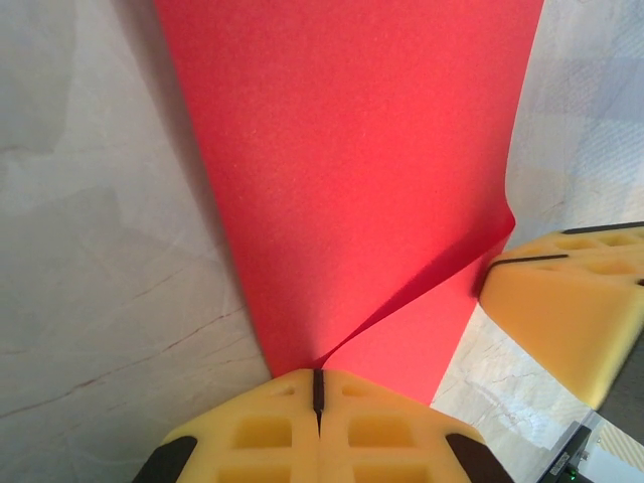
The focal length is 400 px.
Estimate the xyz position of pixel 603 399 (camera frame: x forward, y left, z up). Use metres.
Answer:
(0.099, -0.073, -0.040)

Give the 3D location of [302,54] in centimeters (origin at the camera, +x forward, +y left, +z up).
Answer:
(6.5, 0.2, 3.1)

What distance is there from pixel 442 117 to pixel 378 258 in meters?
0.037

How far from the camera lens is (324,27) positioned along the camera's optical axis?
65mm

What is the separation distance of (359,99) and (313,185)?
19 millimetres

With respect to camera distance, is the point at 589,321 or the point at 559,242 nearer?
the point at 589,321

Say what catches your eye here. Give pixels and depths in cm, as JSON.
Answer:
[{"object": "paper", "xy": [352, 151], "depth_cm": 7.9}]

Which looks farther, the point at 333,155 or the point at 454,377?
the point at 454,377

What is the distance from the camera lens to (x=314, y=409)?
2.77 inches

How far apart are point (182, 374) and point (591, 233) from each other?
0.131m

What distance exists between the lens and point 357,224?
0.086 m

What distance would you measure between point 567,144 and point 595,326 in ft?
0.303

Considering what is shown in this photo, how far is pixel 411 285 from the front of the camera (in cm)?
10.8

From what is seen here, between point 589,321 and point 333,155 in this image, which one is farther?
point 589,321

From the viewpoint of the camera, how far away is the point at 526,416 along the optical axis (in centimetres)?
26.1

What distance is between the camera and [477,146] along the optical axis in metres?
0.110

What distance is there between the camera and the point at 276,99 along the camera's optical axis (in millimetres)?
64

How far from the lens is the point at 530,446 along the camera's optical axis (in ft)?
0.997
